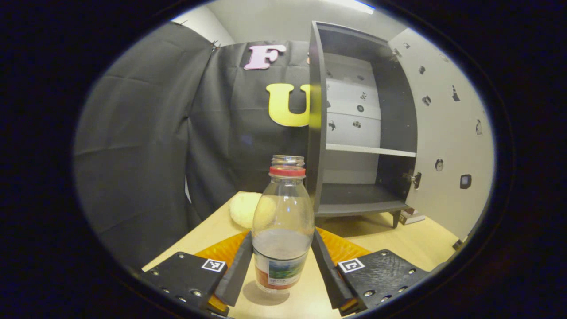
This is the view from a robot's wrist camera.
* **camera range to point x=268, y=88:** 77.4 cm
* **distance between the wooden table at x=208, y=235 and point x=248, y=210:** 20.0 cm
